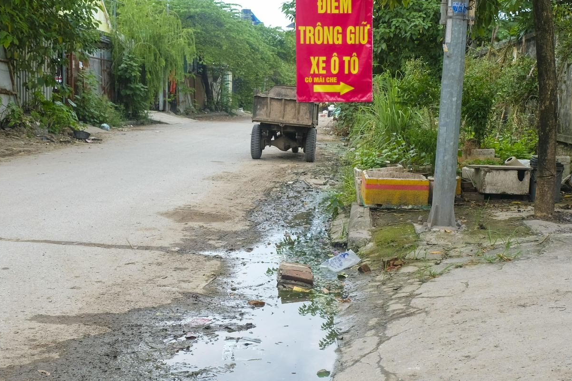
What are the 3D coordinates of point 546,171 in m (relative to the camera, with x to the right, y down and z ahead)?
(2.52, -0.19, 6.69)

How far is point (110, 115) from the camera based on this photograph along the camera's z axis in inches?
880

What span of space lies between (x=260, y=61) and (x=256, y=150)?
2202 cm

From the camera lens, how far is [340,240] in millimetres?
6685

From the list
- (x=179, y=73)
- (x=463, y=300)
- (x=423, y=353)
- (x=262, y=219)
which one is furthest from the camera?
(x=179, y=73)

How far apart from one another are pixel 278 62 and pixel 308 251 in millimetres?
34824

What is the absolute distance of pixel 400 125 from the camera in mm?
10770

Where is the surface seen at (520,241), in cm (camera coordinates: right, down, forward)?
(189, 41, 554)

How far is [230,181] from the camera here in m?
10.5

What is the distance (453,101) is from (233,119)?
2679cm

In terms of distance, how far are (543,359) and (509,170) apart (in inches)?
197

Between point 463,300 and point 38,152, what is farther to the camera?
point 38,152

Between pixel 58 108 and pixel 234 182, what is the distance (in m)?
8.40

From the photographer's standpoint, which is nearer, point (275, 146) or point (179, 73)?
point (275, 146)

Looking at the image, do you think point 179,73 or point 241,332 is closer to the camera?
point 241,332

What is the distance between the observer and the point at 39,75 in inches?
675

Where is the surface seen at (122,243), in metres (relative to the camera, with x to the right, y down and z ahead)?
(-1.41, 0.47, 6.14)

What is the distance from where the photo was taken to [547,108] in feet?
21.5

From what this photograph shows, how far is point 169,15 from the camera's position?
91.4ft

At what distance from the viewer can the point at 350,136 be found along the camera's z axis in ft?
58.0

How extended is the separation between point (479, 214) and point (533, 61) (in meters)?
6.22

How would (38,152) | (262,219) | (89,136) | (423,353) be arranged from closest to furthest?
(423,353) → (262,219) → (38,152) → (89,136)

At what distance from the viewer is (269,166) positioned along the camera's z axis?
1300 centimetres
